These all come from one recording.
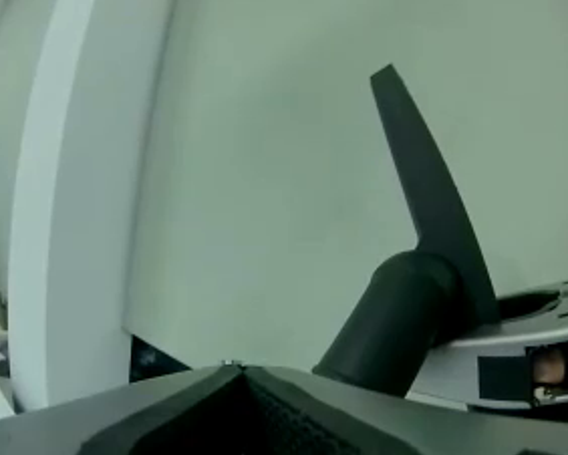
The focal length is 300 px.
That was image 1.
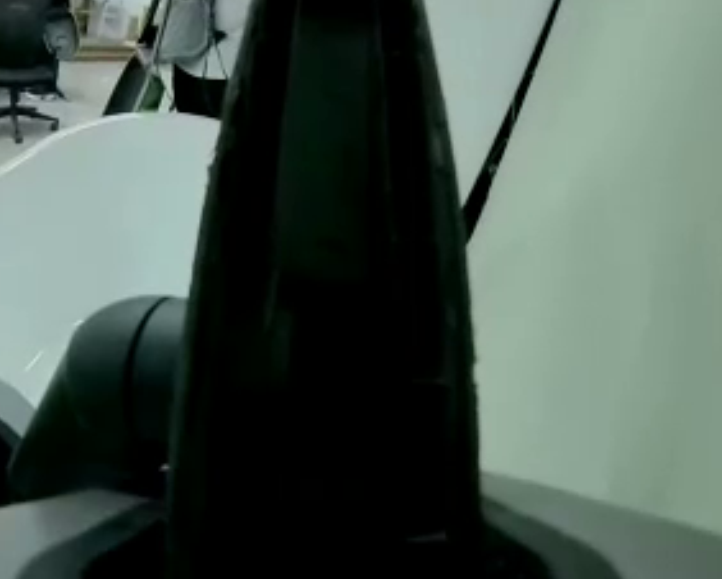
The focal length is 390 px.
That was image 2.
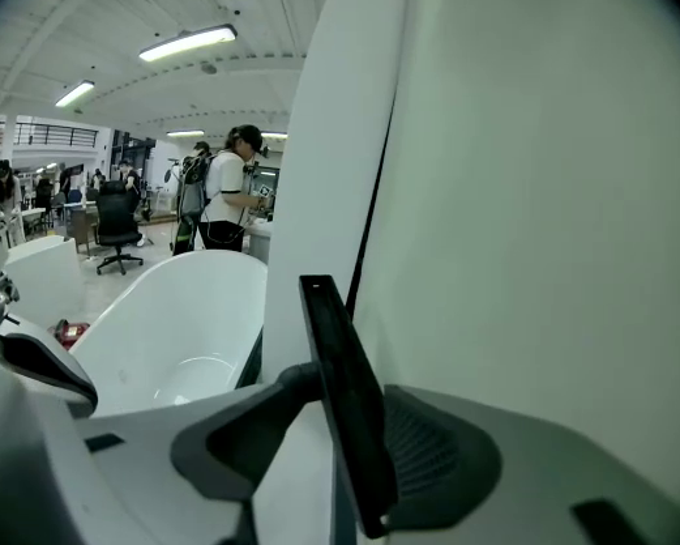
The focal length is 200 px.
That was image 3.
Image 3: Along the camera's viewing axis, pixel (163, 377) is 65.9 cm out.
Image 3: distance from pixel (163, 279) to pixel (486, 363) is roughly 119.6 cm
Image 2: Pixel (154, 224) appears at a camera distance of 96.0 cm.
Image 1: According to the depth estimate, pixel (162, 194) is 57.6 cm from the camera.
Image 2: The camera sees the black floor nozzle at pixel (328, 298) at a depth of 7.3 cm.
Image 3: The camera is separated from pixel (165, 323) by 74.8 cm.
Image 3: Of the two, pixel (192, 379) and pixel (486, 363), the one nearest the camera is pixel (486, 363).
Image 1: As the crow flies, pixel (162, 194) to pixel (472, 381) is 57.9 cm.
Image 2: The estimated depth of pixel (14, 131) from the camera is 178.4 cm.
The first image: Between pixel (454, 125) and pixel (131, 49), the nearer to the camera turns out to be pixel (454, 125).
